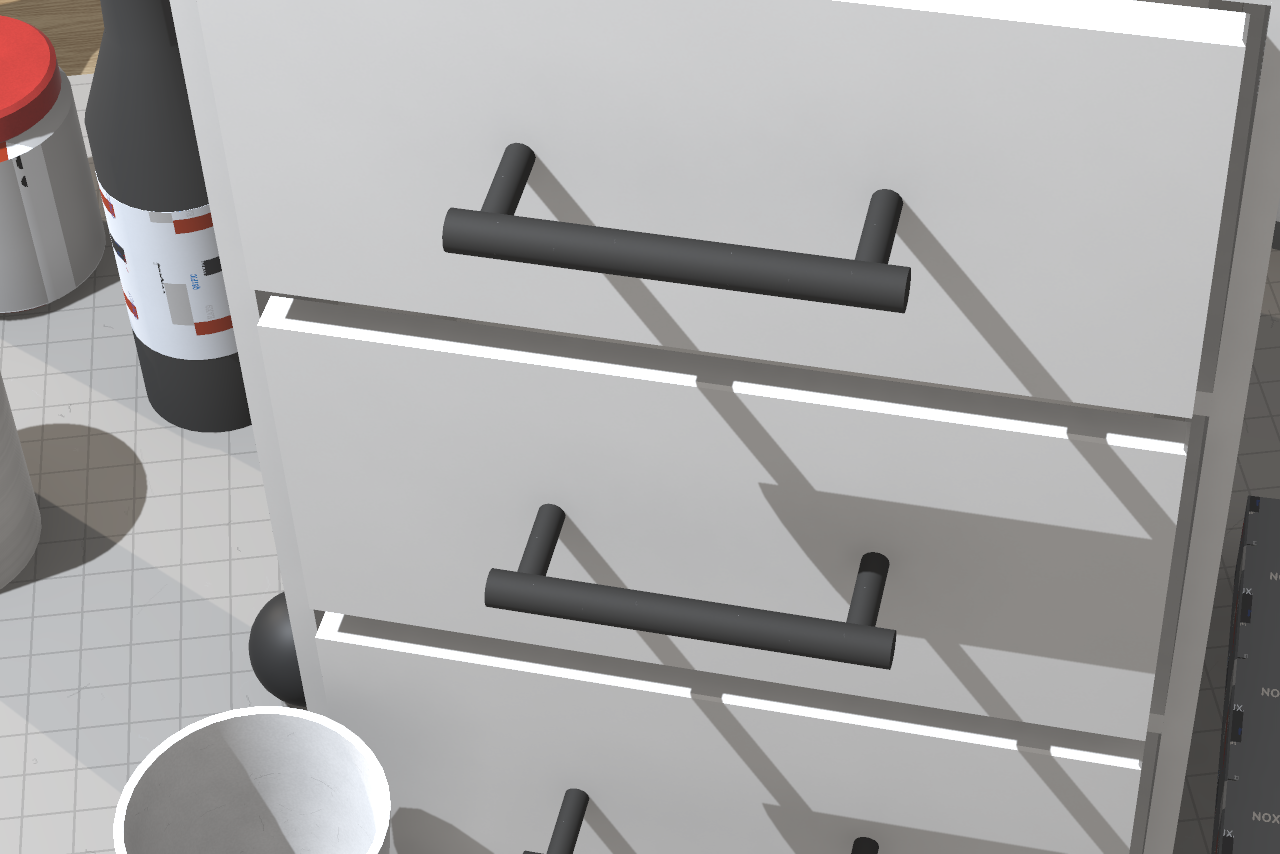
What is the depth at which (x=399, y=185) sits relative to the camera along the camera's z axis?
0.732m

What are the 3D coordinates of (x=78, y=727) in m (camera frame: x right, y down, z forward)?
(-0.199, 0.107, 1.022)

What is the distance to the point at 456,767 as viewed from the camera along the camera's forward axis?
910 mm

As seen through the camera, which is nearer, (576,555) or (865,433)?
(865,433)

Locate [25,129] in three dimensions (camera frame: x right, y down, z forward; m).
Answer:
(-0.237, -0.115, 1.111)

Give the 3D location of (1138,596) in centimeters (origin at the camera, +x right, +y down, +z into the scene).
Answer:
(13.5, 4.6, 77.9)

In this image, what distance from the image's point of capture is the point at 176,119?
3.331 feet

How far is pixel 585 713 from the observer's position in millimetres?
874

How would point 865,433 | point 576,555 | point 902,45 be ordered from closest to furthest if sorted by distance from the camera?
1. point 902,45
2. point 865,433
3. point 576,555

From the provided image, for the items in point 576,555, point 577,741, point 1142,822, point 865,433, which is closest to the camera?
point 865,433

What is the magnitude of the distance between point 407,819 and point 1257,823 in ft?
0.898

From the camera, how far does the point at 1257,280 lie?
70.4 cm

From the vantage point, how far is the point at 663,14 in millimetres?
672

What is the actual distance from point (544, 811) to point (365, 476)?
154 millimetres

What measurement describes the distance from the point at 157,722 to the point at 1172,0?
0.438 metres

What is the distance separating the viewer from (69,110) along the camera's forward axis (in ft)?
3.710

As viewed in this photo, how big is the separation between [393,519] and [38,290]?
0.382m

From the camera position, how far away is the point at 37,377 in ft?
3.759

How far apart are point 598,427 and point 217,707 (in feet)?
0.984

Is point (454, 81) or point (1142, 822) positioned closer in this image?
point (454, 81)

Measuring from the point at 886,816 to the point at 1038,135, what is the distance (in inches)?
10.89

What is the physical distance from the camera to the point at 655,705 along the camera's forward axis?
86.3 cm
